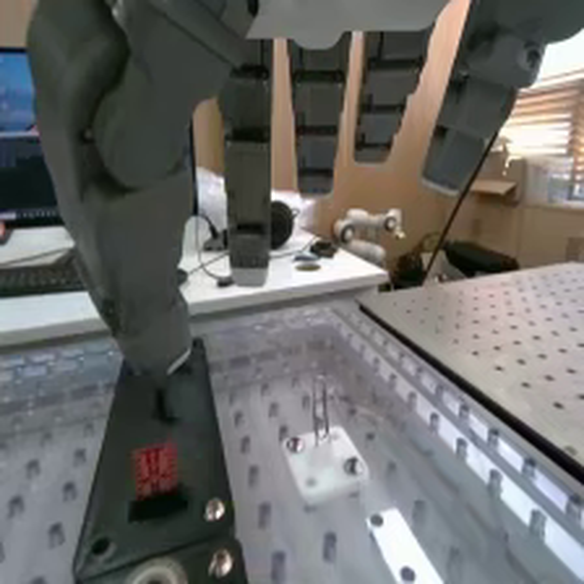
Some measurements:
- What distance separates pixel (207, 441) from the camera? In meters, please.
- It's about 0.213 m away.
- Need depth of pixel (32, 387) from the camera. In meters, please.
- I'd say 0.289 m.
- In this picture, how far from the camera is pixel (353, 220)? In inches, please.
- Maybe 105.1 in.
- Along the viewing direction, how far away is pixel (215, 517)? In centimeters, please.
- Somewhere near 16.5 cm.
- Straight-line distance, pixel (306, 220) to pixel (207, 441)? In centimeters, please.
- Looks like 101.5 cm.
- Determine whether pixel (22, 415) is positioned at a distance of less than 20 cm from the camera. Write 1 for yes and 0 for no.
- 0
